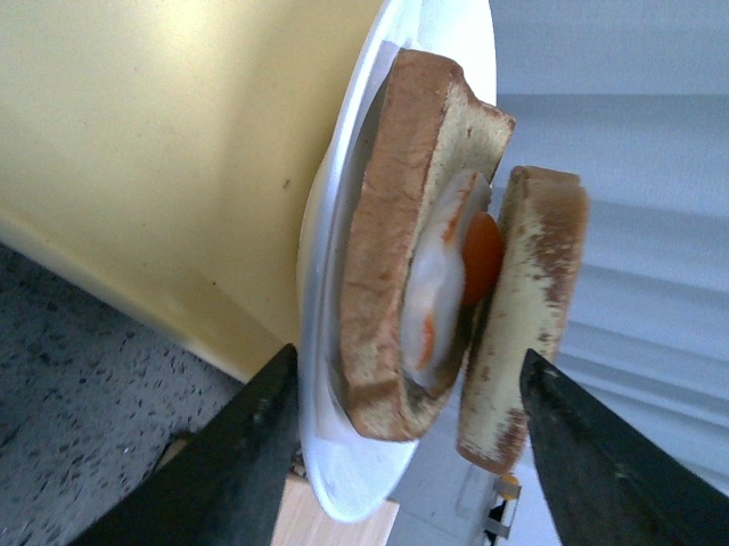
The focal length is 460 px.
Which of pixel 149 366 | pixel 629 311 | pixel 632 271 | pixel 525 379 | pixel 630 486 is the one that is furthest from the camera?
pixel 629 311

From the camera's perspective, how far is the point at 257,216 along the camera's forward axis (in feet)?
0.435

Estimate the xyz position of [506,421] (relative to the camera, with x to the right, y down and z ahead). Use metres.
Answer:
(0.038, 0.038, 0.121)

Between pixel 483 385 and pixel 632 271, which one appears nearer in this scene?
pixel 483 385

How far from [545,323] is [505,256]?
0.069ft

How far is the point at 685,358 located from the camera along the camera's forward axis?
589 mm

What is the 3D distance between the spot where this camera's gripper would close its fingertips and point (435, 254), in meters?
0.027

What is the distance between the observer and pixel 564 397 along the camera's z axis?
8.2 centimetres

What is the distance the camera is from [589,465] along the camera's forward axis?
2.93 inches

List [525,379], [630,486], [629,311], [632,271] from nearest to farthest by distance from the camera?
[630,486], [525,379], [632,271], [629,311]

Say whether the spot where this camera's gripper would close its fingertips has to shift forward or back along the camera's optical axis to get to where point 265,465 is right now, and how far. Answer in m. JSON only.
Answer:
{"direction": "back", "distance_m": 0.024}

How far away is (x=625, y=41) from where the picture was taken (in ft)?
0.830

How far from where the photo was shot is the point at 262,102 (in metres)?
0.126

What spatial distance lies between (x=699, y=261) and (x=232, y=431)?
0.464m

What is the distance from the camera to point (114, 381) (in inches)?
4.45

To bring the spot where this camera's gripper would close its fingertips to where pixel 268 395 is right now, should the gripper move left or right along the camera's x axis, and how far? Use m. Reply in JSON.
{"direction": "left", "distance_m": 0.028}

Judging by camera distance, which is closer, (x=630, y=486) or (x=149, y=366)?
(x=630, y=486)

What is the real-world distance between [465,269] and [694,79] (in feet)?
0.778

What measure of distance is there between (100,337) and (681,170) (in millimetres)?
378

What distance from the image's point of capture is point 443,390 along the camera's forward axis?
13.5 cm

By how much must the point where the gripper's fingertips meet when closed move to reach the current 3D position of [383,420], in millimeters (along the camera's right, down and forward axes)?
(-5, 20, 23)

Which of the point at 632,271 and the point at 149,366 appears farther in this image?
the point at 632,271

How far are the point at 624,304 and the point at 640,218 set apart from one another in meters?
0.171

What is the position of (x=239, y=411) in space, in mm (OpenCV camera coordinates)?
(-21, 23, 78)

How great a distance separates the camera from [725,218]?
0.347 metres

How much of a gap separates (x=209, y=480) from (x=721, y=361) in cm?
68.6

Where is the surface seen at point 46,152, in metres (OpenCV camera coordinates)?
(-0.052, -0.021, 0.074)
